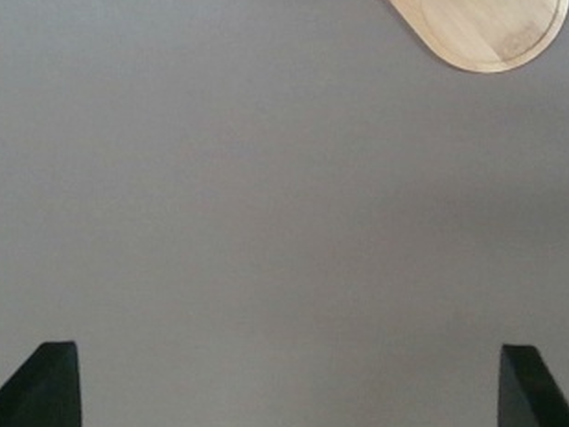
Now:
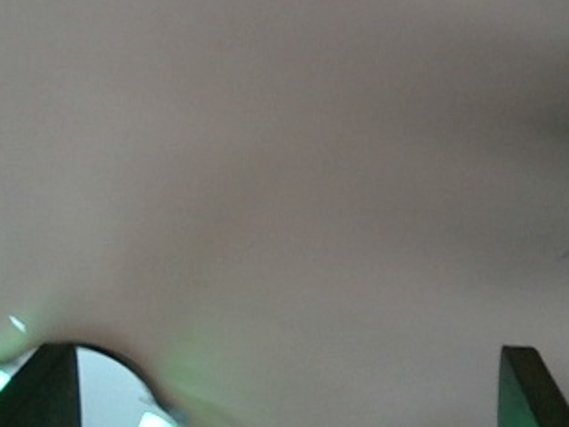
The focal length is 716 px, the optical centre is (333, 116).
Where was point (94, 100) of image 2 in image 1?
[228, 352]
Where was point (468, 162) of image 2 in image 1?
[567, 318]
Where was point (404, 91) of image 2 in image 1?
[492, 270]
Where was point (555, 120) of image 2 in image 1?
out of view
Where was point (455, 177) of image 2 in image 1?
[560, 335]
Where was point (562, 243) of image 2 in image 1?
out of view
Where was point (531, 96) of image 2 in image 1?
out of view
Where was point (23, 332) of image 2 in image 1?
out of view
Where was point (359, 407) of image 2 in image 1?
out of view
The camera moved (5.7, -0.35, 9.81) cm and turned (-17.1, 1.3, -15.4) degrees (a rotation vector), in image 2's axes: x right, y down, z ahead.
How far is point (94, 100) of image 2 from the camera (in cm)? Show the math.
Same point in image 1: (228, 352)
Lens distortion: small
Without the rotation = (228, 352) rotated by (17.1, -1.3, 15.4) degrees = (188, 97)
Disparity in x = 188 - 94 = 94 px
Pixels from centre = 188 - 333 = -145 px
Depth = (focal length * move right - pixels from centre * move ahead) / disparity = (716 * 5.7 - (-145) * 9.81) / 94 = (4081.2 - (-1422.45)) / 94 = 5503.65 / 94 = 58.5 cm
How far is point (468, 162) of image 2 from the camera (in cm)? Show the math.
Same point in image 1: (567, 318)
Lens distortion: small
Without the rotation = (567, 318) rotated by (17.1, -1.3, 15.4) degrees = (508, 150)
Disparity in x = 508 - 468 = 40 px
Pixels from centre = 508 - 333 = 175 px
Depth = (focal length * move right - pixels from centre * move ahead) / disparity = (716 * 5.7 - 175 * 9.81) / 40 = (4081.2 - 1716.75) / 40 = 2364.45 / 40 = 59.1 cm
